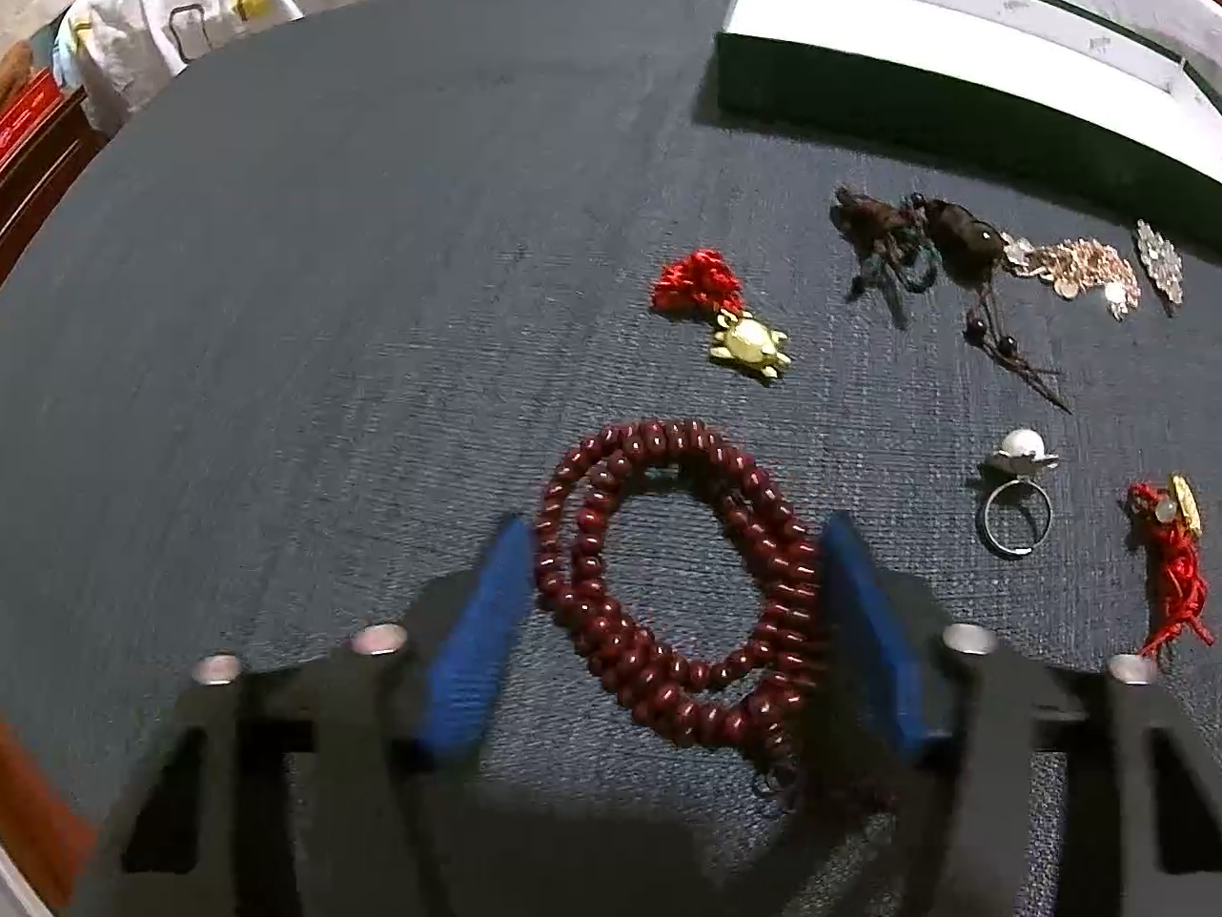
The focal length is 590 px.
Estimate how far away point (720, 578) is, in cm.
11.9
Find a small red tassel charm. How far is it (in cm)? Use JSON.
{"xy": [702, 280], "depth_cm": 14.9}
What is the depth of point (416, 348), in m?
0.15
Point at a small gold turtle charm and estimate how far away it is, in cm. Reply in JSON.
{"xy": [743, 341], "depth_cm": 14.6}
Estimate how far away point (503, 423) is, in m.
0.14
